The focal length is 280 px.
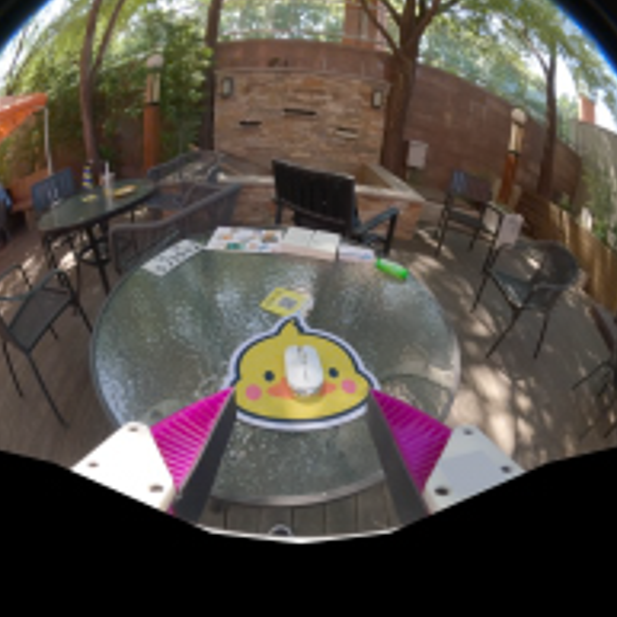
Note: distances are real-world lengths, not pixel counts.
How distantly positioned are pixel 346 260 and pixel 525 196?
217.71 inches

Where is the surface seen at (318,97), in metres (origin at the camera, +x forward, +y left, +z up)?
(3.266, -0.166, 3.101)

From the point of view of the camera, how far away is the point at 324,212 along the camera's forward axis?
4.133ft

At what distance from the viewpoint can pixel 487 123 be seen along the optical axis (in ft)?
10.99

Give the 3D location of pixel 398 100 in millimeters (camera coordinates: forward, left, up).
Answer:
(3135, -1370, 3052)

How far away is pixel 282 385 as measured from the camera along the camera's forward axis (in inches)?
16.69

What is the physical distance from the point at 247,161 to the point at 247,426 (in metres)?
4.37

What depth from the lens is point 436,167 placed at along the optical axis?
13.262ft

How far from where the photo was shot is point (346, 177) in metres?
1.06

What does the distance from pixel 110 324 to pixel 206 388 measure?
0.27 meters

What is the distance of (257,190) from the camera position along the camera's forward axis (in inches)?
95.04

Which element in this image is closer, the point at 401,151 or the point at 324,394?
the point at 324,394

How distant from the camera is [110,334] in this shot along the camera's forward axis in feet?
1.46

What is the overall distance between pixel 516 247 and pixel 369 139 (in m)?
2.73

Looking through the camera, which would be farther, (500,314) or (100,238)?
(500,314)

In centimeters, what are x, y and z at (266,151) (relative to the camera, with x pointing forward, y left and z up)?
(381.1, 63.5, 241.2)

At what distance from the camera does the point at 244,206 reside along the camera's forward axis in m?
2.51

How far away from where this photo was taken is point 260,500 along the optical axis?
28.1 cm

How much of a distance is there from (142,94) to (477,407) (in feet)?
16.07

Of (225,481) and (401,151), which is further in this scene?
(401,151)

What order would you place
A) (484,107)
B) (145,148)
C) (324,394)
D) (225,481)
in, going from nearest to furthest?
(225,481)
(324,394)
(145,148)
(484,107)

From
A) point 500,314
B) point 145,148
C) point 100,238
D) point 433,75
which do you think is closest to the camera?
point 100,238

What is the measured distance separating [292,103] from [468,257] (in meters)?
3.24
